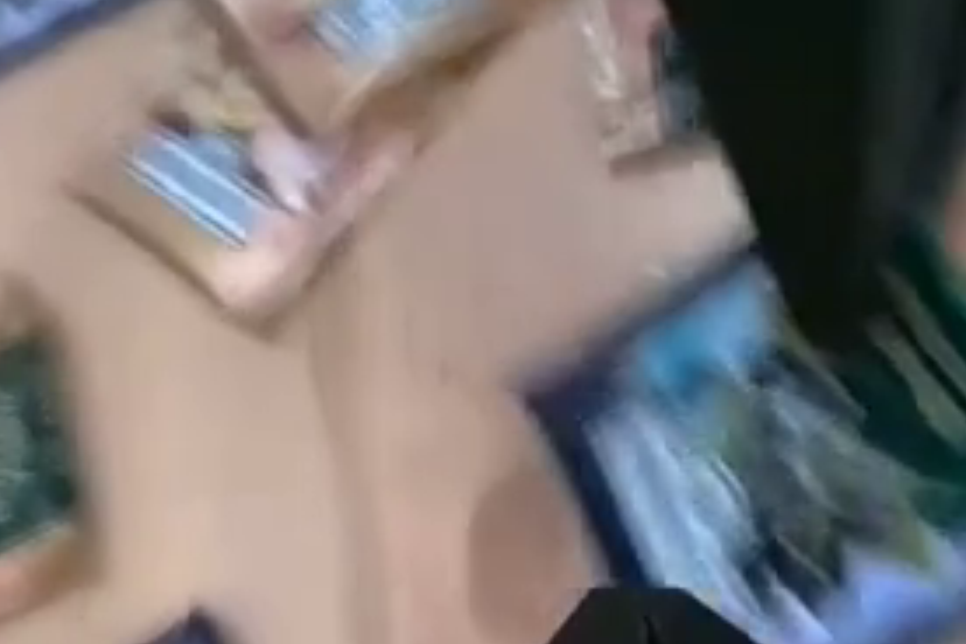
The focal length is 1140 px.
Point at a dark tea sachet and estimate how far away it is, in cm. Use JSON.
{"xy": [869, 491], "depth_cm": 16.6}
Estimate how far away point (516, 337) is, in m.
0.195
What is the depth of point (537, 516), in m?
0.183
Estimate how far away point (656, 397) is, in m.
0.182
